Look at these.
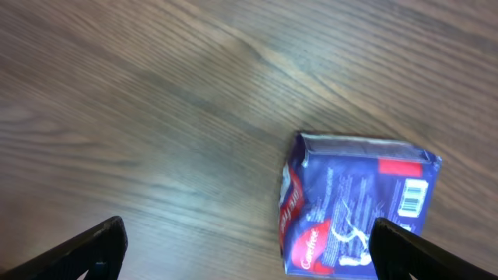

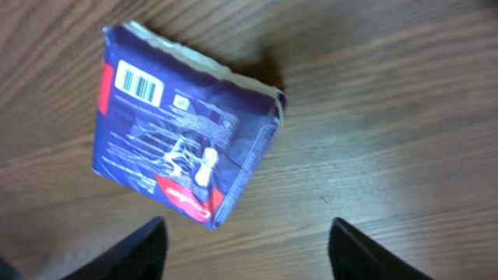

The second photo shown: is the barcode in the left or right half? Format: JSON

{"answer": "left"}

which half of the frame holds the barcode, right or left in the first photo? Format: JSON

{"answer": "right"}

